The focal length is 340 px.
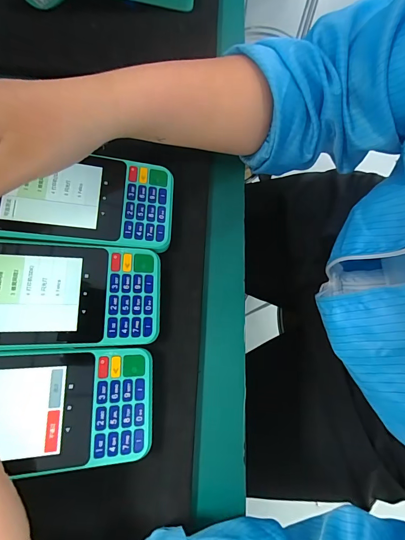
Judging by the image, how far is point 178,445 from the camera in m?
0.264

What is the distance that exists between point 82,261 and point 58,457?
4.97 inches

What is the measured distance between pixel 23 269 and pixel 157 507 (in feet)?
0.613

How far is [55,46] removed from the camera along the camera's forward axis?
34.0cm

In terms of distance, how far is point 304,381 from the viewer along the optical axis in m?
0.483

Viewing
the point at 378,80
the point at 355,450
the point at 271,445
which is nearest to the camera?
the point at 378,80

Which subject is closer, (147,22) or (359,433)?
(147,22)

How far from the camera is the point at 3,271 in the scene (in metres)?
0.235

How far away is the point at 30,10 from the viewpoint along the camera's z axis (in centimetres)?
33.5

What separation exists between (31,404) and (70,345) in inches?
1.61

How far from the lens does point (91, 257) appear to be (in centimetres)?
25.5

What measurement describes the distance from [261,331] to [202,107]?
0.751 m

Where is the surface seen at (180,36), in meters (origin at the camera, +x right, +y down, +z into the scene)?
(-0.024, -0.255, 0.350)

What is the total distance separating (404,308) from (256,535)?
172mm

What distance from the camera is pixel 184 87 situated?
22.8 cm

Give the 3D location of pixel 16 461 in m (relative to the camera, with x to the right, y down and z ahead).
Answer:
(-0.113, 0.115, 0.219)

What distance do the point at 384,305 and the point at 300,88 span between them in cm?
17.8

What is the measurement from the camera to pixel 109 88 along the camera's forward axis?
0.672 feet

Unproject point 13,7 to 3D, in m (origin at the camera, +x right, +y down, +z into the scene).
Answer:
(-0.194, -0.270, 0.329)

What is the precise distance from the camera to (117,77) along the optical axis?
211mm

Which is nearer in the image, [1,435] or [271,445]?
[1,435]

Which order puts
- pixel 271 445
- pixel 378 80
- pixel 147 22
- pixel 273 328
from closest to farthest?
pixel 378 80 < pixel 147 22 < pixel 271 445 < pixel 273 328

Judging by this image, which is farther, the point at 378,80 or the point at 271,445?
the point at 271,445
